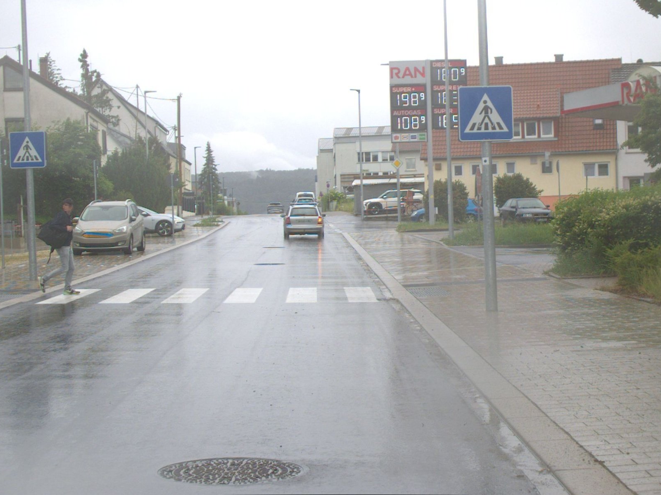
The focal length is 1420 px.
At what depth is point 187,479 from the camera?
8.14 metres

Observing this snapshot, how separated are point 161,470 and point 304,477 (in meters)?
0.88

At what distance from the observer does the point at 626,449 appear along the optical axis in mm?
8687

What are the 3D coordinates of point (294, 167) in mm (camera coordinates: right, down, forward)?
(-499, -1099, 19602)

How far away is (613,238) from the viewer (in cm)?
2650

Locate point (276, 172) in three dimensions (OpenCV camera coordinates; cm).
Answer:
(-75, -104, 1964)

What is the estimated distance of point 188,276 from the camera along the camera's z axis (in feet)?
98.3

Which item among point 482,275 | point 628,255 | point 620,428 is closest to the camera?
point 620,428

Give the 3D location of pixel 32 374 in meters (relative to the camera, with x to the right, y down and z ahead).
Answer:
(-6.24, 2.64, 29.63)

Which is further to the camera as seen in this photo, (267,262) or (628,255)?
(628,255)

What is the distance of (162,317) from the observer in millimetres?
29894

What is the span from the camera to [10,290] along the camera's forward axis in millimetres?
25535

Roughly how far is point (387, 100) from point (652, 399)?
948 cm

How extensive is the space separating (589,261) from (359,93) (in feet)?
28.8

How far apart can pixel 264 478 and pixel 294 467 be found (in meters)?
0.41

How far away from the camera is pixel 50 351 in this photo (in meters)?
29.6

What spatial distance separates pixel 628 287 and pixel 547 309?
10.4 ft

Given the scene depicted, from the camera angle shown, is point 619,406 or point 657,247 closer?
point 619,406

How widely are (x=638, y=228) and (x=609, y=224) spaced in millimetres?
870

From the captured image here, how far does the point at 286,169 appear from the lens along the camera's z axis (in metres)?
19.5

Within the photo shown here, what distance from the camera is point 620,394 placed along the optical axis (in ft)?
36.3

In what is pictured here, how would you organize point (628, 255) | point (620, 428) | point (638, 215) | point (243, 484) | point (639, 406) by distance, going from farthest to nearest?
point (638, 215) > point (628, 255) > point (639, 406) > point (620, 428) > point (243, 484)

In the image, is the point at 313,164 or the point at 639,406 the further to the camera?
the point at 313,164
